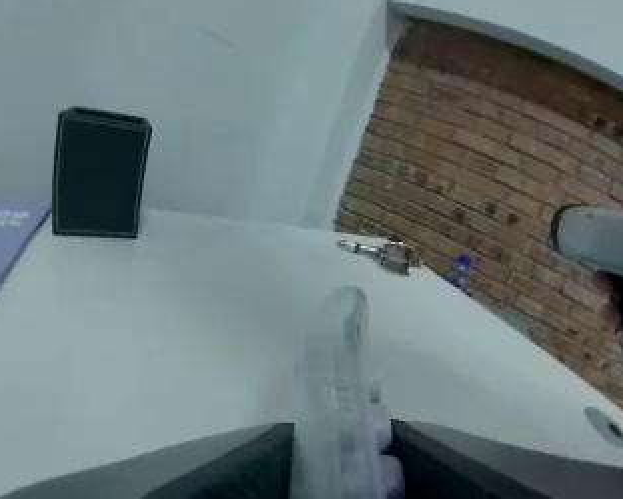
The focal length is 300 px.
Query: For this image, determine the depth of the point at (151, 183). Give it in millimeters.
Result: Roughly 700 mm
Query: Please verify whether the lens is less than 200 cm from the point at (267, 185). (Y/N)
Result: Y
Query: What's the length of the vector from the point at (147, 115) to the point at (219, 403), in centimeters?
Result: Roughly 66.4 cm
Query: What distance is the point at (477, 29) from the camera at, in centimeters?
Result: Roughly 83.1 cm
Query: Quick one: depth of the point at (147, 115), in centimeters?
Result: Roughly 61.4 cm
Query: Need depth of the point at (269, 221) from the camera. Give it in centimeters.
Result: Roughly 115.2 cm
